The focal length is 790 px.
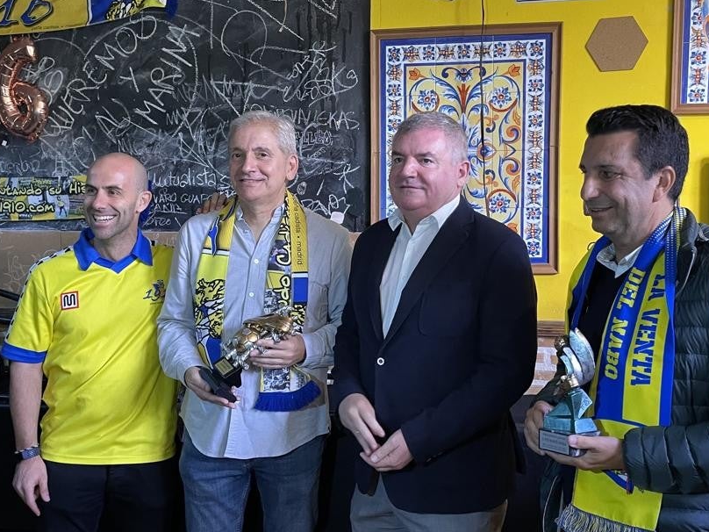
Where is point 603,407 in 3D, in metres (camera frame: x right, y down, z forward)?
(0.47, 0.27, 1.49)

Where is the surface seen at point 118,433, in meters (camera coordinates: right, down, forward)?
(-0.67, 0.48, 2.24)

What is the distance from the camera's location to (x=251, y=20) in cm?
345

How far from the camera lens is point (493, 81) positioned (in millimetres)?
3279

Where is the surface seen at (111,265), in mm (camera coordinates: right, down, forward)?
(-706, -1, 2288)

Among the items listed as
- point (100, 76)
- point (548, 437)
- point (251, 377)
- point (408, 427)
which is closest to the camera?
point (548, 437)

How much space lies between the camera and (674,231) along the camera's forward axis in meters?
1.45

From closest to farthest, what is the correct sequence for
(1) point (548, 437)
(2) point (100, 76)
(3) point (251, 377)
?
(1) point (548, 437)
(3) point (251, 377)
(2) point (100, 76)

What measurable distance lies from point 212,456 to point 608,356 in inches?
42.9

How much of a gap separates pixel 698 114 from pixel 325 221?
176 cm

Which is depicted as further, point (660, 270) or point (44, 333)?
point (44, 333)

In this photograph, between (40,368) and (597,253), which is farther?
(40,368)

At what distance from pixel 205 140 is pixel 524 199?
1.42m

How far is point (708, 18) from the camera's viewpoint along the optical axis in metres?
3.11

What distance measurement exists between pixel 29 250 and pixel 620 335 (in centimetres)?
299

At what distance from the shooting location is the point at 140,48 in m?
3.57

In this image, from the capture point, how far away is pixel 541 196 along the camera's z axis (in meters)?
3.29

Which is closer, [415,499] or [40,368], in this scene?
[415,499]

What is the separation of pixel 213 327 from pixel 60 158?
1.95 metres

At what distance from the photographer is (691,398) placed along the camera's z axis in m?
1.39

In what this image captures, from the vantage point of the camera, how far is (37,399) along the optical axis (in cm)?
229

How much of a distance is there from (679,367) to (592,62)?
82.9 inches

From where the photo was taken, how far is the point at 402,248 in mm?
1977
